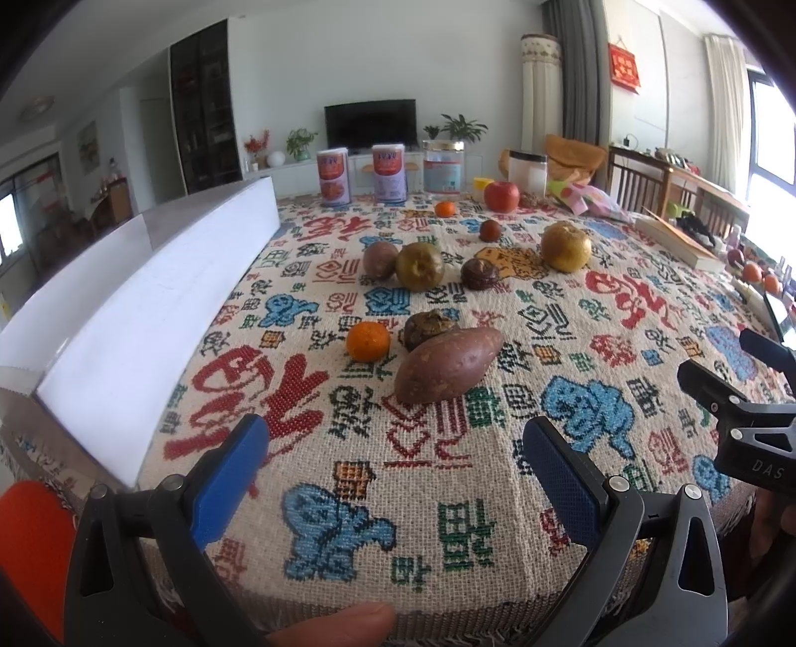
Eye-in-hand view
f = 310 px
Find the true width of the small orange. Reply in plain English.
Approximately 1.3 inches.

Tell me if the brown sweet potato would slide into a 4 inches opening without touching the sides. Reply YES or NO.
YES

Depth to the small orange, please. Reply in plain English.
Estimated at 8.6 inches.

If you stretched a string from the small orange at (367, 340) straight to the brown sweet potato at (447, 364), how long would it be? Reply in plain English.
I get 2.6 inches.

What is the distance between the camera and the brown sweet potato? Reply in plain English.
Approximately 6.9 inches.

